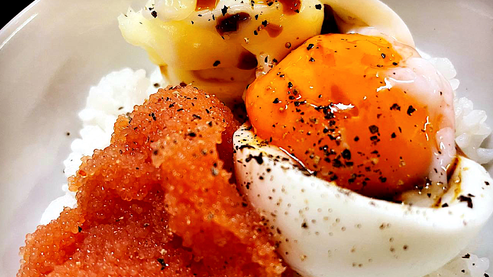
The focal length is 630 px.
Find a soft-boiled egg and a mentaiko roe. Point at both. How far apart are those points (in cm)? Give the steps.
Soft-boiled egg: at (359, 163), depth ≈ 11.1 cm
Mentaiko roe: at (155, 242), depth ≈ 11.8 cm
Difference across the image ≈ 4.0 cm
Depth difference = 11.8 − 11.1 = 0.7 cm
Total distance = √(difference across the image² + depth difference²) = √(4.0² + 0.7²) = 4.1 cm
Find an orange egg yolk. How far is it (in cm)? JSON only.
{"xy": [346, 114], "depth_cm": 11.2}
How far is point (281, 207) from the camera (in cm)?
11.1
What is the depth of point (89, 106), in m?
0.17
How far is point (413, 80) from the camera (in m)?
0.11
